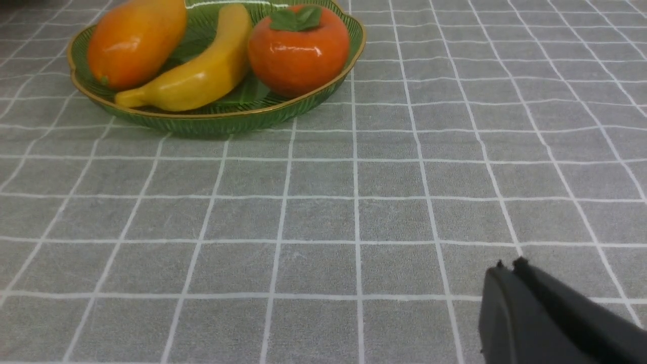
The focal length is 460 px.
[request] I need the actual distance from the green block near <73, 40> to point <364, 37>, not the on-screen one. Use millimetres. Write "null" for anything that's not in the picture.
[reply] null
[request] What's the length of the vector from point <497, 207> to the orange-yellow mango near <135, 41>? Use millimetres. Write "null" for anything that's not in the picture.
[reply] 299 mm
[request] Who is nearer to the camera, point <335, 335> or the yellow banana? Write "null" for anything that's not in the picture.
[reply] Point <335, 335>
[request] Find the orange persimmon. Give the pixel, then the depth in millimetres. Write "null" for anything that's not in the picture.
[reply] <298, 48>, 345 mm
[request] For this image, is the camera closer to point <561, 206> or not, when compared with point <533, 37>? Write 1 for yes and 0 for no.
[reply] 1
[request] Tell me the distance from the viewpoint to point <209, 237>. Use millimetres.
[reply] 281 mm
